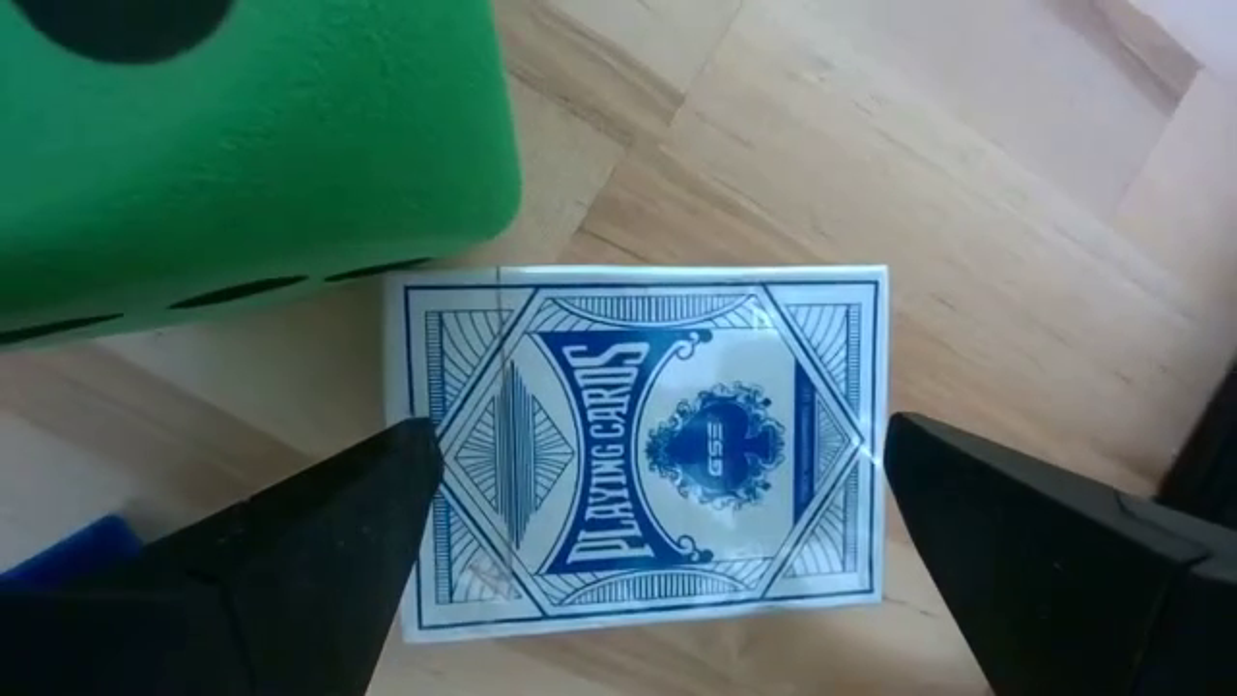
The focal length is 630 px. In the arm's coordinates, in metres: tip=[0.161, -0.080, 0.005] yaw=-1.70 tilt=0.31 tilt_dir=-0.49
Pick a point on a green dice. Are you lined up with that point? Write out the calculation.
Green dice: pixel (234, 136)
Spot straight below the gripper: (659, 432)
Gap right in the image ≈ -0.044 m
Gap up in the image ≈ 0.037 m
Image right, in the arm's axes = (cos(yaw), sin(yaw)) = (cos(-1.70), sin(-1.70)) = (-0.129, -0.992)
Image up, in the arm's axes = (-sin(yaw), cos(yaw)) = (0.992, -0.129)
Move = gap right × image right + gap up × image up = -0.044 × (-0.129, -0.992) + 0.037 × (0.992, -0.129) = (0.042, 0.039) m
New position = tip + move = (0.161, -0.080) + (0.042, 0.039) = (0.203, -0.041) m
Length of the move = √(0.042² + 0.039²) = 0.057 m
Lined up (within 0.02 m)? 0.057 ≥ 0.02, so no
